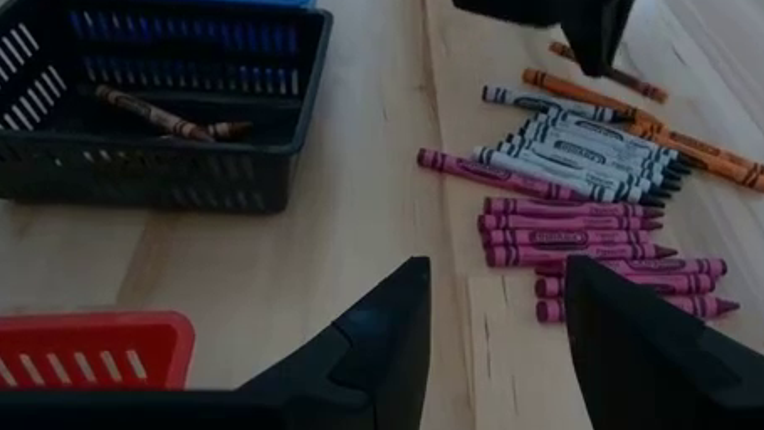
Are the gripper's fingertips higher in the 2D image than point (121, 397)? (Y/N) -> Y.
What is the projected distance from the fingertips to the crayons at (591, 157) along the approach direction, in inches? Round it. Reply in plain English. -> 7 inches along the approach axis.
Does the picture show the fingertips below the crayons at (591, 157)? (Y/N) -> Y.
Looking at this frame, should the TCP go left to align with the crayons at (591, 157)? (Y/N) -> N
